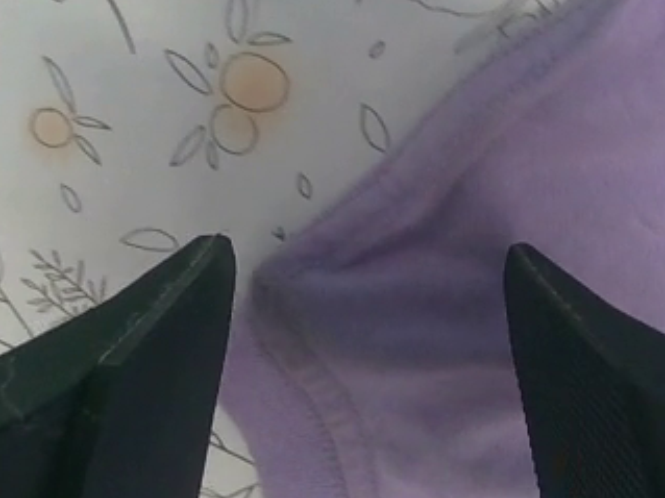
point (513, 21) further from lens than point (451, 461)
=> No
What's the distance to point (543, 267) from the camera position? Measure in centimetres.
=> 12.7
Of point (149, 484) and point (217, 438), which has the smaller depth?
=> point (149, 484)
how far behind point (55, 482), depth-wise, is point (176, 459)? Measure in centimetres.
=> 4.2
